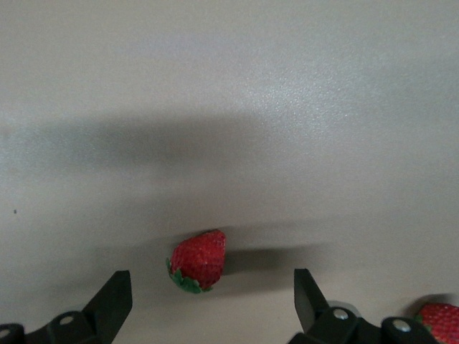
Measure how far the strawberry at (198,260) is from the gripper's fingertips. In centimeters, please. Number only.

1.5

